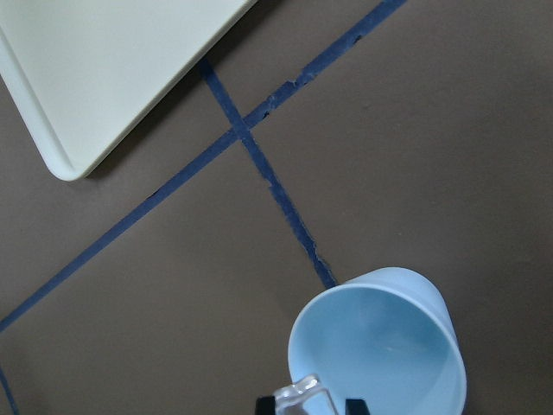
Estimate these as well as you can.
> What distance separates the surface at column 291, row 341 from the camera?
Close to 19.0 cm.
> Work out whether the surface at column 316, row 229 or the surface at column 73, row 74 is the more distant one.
The surface at column 73, row 74 is more distant.
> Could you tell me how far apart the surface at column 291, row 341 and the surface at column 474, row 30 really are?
About 19.2 cm, straight-line.
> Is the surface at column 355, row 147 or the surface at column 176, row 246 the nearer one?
The surface at column 355, row 147, by the look of it.
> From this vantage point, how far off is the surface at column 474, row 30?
That's 21.8 cm.
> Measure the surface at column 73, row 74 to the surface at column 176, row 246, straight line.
I'd say 18.0 cm.
